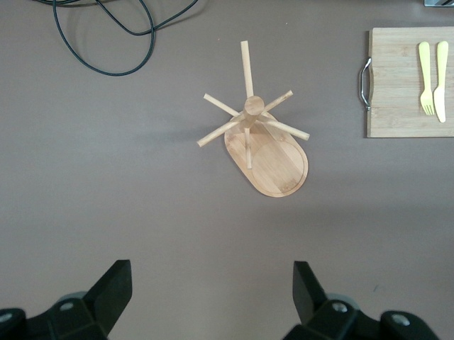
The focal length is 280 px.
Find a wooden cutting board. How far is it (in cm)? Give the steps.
Pixel: (396, 115)
Endpoints: (410, 27), (410, 137)
Span in the image = 137 - 27 = 110 px
True span ≈ 23.7 cm
Distance from the camera = focal length * true span / span in the image = 280 * 23.7 / 110 = 60.3 cm
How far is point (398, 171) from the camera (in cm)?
63.2
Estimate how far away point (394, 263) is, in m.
0.647
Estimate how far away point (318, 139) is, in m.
0.629
